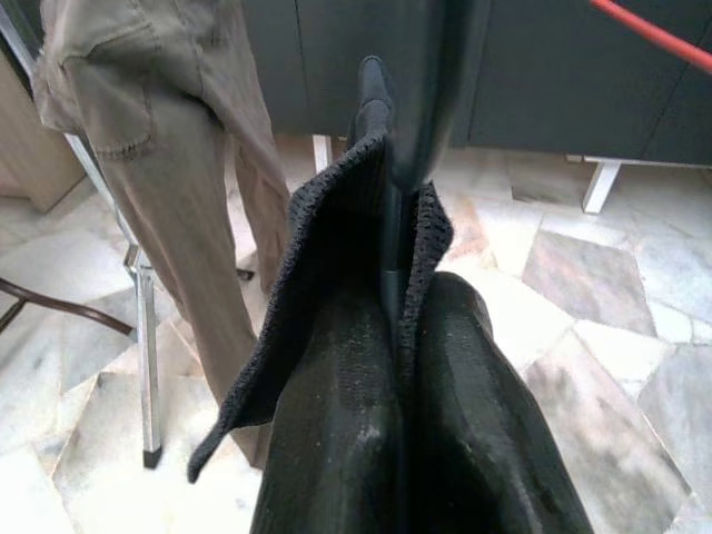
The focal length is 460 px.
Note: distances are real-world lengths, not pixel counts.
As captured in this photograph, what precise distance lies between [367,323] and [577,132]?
0.985 meters

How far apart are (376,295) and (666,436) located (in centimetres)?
88.6

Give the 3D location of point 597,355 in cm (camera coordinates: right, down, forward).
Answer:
(45.3, 17.0, 84.5)

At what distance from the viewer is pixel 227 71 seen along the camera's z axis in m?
0.447

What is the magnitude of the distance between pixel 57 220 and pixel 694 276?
58.88 inches

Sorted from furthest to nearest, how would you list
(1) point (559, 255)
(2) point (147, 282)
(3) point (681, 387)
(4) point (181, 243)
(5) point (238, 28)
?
(1) point (559, 255) > (3) point (681, 387) > (2) point (147, 282) > (5) point (238, 28) > (4) point (181, 243)

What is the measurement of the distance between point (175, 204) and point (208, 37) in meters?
0.160

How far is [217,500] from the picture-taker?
0.687 metres

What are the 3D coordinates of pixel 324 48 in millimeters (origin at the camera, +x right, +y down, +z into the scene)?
(-67, -422, 868)

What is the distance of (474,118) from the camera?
92.0 centimetres

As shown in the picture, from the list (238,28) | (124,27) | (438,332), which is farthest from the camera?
(238,28)

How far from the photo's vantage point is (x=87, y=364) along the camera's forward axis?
853 millimetres

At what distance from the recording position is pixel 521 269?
0.989 metres

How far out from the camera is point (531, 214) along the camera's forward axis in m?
1.110

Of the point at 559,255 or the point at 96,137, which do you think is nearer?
the point at 96,137

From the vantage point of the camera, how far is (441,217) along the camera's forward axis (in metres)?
0.071

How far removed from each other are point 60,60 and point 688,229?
123.9cm

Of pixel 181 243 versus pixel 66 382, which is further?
pixel 66 382

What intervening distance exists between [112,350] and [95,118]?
0.697 metres

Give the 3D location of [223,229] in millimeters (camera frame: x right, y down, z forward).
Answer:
(-135, -36, 447)

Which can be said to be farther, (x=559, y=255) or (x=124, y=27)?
(x=559, y=255)

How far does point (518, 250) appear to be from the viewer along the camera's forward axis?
102.8cm

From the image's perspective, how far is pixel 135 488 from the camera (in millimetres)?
698
